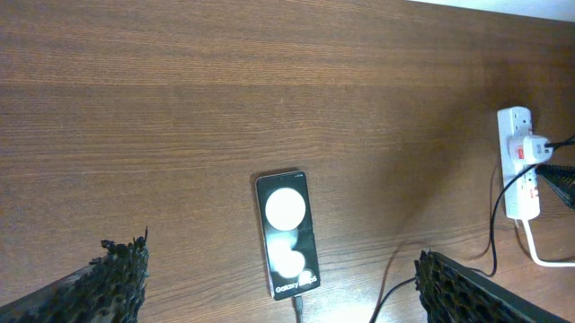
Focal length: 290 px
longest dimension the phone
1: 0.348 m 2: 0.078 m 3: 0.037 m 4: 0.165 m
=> 4
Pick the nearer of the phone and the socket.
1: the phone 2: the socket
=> 1
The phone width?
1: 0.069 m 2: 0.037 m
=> 1
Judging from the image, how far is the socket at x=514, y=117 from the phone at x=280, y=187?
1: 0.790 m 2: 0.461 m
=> 2
